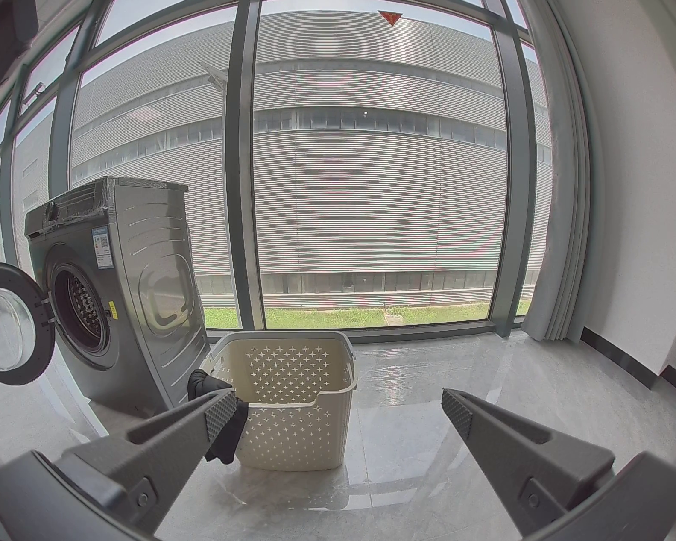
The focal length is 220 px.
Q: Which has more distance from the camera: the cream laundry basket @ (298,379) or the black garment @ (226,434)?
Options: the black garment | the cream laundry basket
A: the cream laundry basket
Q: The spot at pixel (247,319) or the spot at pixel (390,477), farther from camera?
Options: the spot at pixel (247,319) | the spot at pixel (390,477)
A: the spot at pixel (247,319)
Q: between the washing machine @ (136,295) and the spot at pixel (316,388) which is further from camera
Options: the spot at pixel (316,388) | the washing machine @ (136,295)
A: the spot at pixel (316,388)
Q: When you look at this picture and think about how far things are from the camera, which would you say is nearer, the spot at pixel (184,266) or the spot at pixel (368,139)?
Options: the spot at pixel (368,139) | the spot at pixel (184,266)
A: the spot at pixel (184,266)
